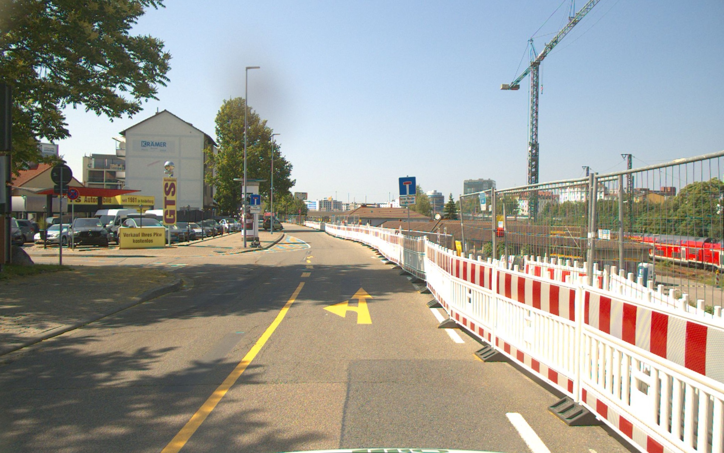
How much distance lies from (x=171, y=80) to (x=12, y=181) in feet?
17.9

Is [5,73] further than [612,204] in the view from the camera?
Yes

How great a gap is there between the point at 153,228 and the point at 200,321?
25526 mm

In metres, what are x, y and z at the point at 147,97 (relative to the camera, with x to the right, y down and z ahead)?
(-7.45, -4.02, 20.60)

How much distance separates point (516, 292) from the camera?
6519 mm

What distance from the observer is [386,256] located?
2427cm

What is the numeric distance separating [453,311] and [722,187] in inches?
224

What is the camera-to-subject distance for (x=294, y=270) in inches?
765

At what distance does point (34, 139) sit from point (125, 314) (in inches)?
388

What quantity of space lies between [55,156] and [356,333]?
1658 cm

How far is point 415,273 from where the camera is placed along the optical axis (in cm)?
1618

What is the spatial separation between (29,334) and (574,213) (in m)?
7.58

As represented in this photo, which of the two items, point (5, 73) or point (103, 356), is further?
point (5, 73)

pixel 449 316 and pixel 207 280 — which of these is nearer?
pixel 449 316

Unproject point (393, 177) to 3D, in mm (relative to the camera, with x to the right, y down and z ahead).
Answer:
(888, -1491, 21255)

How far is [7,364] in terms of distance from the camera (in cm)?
716

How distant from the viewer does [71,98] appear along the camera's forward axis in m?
16.8

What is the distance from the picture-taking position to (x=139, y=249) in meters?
33.3

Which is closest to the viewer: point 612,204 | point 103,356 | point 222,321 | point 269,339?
point 612,204

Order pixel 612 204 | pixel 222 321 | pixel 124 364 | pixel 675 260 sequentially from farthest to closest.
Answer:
pixel 222 321 > pixel 124 364 > pixel 612 204 > pixel 675 260

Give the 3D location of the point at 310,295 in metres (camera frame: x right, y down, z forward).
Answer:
(-1.22, 1.48, 12.97)

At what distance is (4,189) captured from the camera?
44.6 ft

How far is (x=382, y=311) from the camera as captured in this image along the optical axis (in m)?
10.8
